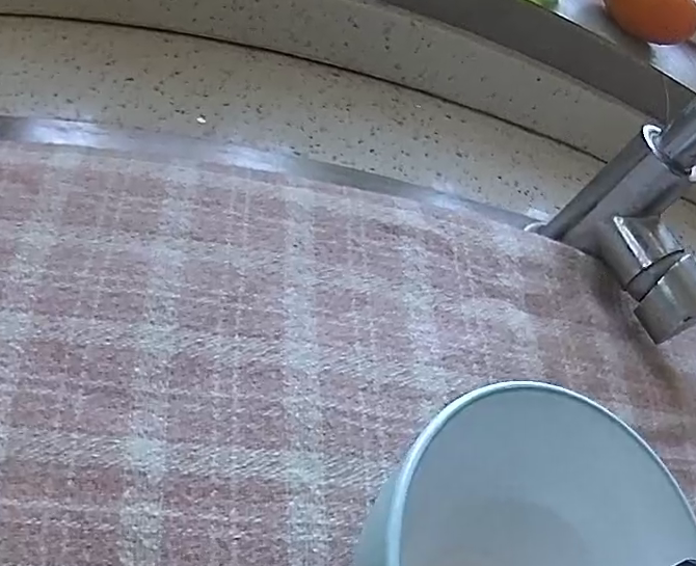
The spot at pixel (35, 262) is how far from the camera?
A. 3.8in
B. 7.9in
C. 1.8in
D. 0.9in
B. 7.9in
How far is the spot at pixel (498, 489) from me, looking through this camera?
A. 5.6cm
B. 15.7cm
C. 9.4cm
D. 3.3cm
B. 15.7cm
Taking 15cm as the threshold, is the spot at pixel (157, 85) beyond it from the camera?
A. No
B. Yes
B. Yes
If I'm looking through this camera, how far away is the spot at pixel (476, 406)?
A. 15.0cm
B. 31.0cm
A. 15.0cm
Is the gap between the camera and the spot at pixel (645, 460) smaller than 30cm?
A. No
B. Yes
B. Yes
